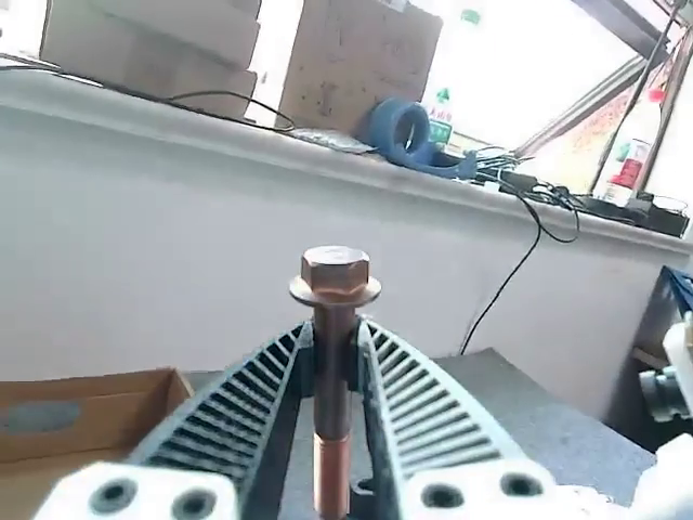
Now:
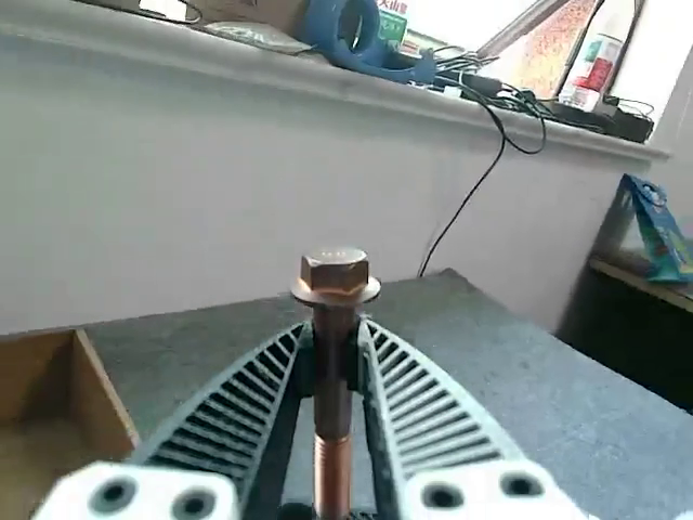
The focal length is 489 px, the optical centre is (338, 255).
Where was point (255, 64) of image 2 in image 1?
[324, 161]
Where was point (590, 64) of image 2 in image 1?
[621, 164]
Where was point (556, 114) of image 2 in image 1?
[589, 207]
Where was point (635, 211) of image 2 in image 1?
[677, 303]
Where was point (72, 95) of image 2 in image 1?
[185, 183]
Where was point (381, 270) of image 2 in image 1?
[425, 344]
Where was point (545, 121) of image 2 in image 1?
[578, 214]
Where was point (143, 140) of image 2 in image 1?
[233, 219]
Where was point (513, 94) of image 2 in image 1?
[549, 189]
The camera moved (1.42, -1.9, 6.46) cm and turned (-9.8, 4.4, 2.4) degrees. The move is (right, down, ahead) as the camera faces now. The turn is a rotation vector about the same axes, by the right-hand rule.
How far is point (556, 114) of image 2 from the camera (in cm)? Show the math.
In image 1: (589, 207)
Lens distortion: small
Without the rotation = (589, 207) rotated by (9.8, -4.4, -2.4) degrees = (547, 114)
Shift in x = 547 − 556 = -9 px, too small to triangulate
Depth by eye ≈ 78.6 cm
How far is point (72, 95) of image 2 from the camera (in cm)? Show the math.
In image 1: (185, 183)
Lens distortion: small
Without the rotation = (185, 183) rotated by (9.8, -4.4, -2.4) degrees = (130, 99)
Shift in x = 130 − 72 = 58 px
Pixels from centre = 130 − 338 = -208 px
Depth = (focal length × move right − pixels from centre × move ahead) / shift = (489 × 1.42 − (-208) × 6.46) / 58 = (694.38 − (-1343.68)) / 58 = 2038.06 / 58 = 35.1 cm
